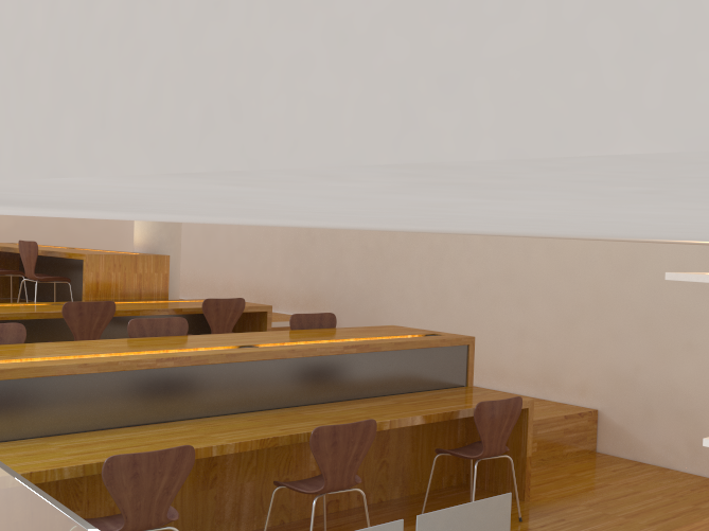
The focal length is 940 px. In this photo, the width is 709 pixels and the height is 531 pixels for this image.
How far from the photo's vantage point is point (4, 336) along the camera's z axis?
489cm

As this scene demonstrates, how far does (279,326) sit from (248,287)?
1516mm

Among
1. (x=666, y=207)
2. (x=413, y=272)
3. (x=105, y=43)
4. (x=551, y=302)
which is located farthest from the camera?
(x=413, y=272)

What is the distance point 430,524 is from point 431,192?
284 cm

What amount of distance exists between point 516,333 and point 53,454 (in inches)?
175

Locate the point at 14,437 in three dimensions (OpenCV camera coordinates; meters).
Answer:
(-1.45, 0.73, 4.04)

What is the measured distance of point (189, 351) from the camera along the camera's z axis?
4.86m

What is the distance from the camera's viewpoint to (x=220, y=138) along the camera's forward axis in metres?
0.21

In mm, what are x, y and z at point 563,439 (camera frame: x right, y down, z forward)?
(1480, 1232, 6636)

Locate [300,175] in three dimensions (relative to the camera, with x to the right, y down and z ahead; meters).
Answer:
(-0.01, -0.02, 0.21)

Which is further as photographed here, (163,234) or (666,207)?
(163,234)

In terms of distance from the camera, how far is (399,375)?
18.2 ft

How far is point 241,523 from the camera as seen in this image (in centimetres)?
479

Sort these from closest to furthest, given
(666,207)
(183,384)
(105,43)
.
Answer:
1. (105,43)
2. (666,207)
3. (183,384)

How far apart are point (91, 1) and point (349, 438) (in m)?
4.06

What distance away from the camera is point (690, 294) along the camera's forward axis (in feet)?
20.9

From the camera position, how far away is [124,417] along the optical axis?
14.4 feet

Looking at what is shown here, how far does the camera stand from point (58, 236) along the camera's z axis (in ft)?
36.9

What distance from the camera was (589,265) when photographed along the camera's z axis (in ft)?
22.9

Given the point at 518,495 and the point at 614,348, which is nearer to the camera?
the point at 518,495

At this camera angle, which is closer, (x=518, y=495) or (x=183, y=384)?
(x=183, y=384)

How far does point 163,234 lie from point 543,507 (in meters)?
4.50

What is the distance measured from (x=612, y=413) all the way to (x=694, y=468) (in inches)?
28.2
